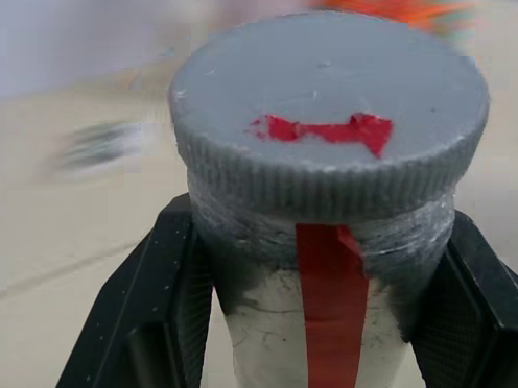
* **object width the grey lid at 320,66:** 5 centimetres
